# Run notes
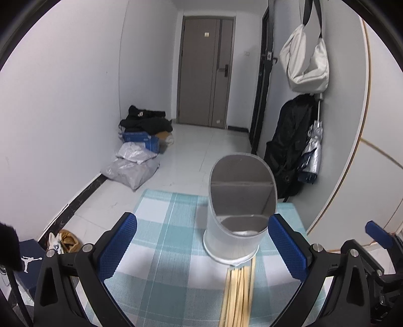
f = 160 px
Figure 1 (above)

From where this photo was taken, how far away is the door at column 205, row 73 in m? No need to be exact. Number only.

2.1

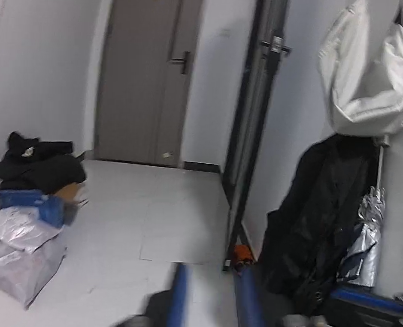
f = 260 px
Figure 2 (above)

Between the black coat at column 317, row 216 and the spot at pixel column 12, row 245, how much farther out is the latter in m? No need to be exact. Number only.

0.4

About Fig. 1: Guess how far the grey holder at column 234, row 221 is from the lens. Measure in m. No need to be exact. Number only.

0.2

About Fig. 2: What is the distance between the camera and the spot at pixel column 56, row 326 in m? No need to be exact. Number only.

0.7

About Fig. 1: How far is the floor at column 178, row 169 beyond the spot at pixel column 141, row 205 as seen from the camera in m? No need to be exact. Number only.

1.0

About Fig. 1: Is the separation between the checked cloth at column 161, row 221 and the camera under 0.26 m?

no

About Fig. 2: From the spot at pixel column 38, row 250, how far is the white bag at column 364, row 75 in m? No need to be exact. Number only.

1.2

